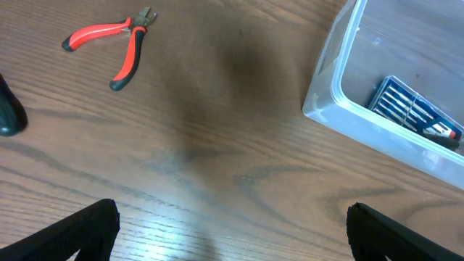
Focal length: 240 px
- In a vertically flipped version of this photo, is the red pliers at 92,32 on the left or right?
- left
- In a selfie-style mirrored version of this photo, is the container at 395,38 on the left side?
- yes
